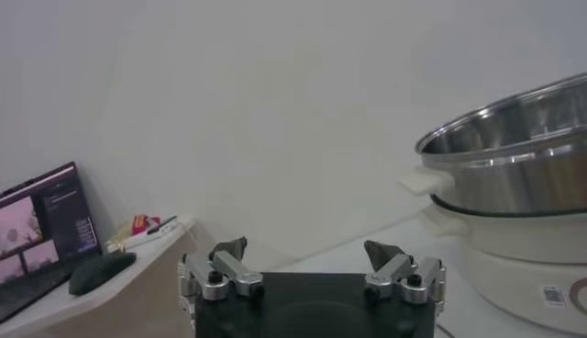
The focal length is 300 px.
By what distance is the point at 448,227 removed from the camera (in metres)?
0.369

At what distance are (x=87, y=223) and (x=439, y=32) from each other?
964 mm

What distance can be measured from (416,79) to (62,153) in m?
0.901

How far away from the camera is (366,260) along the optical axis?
0.631 m

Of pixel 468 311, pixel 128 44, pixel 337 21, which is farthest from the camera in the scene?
pixel 128 44

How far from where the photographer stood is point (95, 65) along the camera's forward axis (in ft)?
2.403

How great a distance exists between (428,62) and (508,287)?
48.8 cm

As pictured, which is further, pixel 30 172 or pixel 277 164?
pixel 30 172

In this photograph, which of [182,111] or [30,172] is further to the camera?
[30,172]

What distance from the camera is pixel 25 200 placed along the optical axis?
2.616 ft

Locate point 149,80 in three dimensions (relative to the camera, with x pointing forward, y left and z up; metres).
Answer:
(0.726, 0.354, 0.217)

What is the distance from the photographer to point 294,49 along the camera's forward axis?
682 millimetres

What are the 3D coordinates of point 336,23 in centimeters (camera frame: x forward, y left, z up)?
(66.4, -9.1, 32.4)

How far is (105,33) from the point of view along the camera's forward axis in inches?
28.18

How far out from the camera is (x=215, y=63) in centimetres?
70.4

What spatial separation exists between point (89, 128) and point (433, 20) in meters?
0.858

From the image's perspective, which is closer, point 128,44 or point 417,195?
point 417,195

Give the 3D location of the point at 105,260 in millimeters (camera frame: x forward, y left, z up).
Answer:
(517, 329, -155)

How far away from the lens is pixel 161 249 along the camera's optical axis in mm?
611

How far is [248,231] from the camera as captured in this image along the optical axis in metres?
0.764

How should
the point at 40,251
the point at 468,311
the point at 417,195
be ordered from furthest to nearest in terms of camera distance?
the point at 40,251 → the point at 468,311 → the point at 417,195

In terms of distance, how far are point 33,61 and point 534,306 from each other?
1092 mm

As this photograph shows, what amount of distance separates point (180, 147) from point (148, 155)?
0.293ft
